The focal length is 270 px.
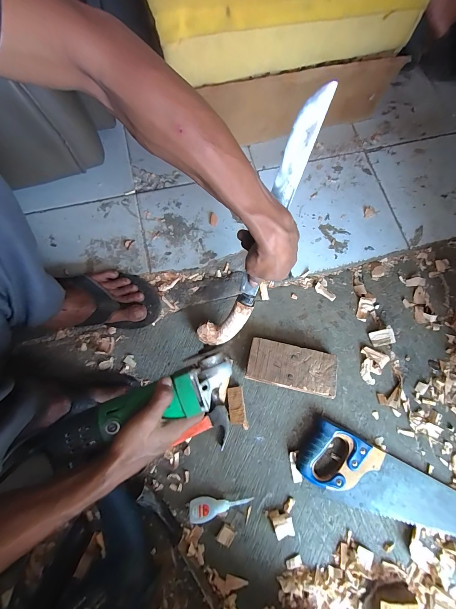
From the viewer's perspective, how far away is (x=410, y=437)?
50.0 centimetres

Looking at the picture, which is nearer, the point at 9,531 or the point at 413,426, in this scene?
the point at 9,531

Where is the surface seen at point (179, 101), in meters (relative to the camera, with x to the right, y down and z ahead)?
(-0.043, -0.193, 0.253)

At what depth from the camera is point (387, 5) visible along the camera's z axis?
0.431 metres

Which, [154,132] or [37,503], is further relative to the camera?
[37,503]

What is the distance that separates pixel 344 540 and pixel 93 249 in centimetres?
73.9

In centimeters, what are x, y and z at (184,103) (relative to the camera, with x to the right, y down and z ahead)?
(-3.9, -19.1, 25.3)

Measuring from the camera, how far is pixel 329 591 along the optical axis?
453 mm

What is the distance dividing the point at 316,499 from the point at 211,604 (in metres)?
0.218

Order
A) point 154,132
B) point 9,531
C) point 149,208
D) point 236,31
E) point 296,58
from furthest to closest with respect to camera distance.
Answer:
point 149,208 → point 296,58 → point 236,31 → point 9,531 → point 154,132

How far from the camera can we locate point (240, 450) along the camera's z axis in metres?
0.520

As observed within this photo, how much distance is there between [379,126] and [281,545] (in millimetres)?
971

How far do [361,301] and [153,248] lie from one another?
474 millimetres

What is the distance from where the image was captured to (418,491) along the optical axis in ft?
1.539

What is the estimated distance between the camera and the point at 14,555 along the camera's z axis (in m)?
0.311

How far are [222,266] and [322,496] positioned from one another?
0.482 meters

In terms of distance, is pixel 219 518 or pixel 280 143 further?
pixel 280 143

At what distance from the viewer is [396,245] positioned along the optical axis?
0.595m

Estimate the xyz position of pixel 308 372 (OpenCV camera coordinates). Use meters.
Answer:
(0.160, 0.126, 0.512)

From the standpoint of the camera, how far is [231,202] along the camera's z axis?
0.297 metres

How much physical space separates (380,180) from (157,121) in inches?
23.72

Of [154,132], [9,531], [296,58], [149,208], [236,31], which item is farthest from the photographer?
[149,208]

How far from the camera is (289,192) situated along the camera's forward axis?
37.0cm
